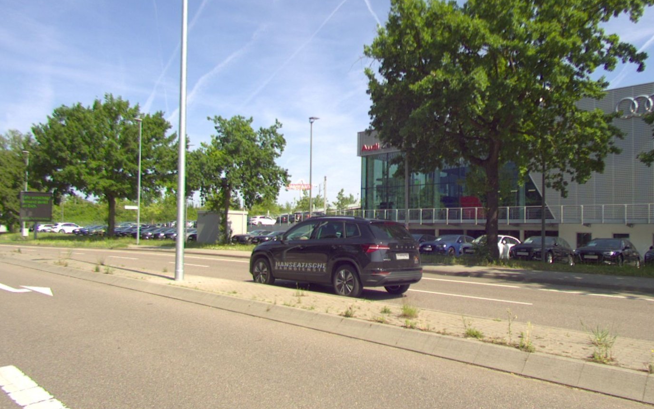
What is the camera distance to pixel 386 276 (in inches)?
327

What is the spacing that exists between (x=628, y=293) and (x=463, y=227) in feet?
98.0

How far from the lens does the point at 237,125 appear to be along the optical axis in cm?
3259

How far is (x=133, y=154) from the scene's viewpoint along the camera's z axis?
44711 mm

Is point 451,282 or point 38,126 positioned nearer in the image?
point 451,282

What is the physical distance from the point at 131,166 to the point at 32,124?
8925 mm

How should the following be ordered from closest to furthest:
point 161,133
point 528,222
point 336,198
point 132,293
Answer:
point 132,293, point 528,222, point 161,133, point 336,198

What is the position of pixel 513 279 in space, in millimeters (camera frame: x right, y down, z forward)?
(5920, 2319, 14581)

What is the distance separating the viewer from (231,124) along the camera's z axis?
3393 cm

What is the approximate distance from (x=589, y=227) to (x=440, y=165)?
53.3 ft

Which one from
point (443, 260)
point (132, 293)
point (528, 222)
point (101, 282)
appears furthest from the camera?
point (528, 222)

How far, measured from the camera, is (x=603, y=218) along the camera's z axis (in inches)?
1272

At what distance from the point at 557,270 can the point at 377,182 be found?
5384cm

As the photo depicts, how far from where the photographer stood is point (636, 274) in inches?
560

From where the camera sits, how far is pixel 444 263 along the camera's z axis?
27.0 feet

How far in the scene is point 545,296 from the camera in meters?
10.2

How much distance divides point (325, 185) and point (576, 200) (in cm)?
4138

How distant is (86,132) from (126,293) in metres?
38.1

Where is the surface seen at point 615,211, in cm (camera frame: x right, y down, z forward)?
(2016, 46, 3176)

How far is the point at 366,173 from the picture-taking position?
74.4 m

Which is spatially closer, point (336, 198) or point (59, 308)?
point (59, 308)

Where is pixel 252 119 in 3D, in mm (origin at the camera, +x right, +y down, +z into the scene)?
(-5032, -5711, 33334)

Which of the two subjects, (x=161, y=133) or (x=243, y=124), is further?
(x=161, y=133)
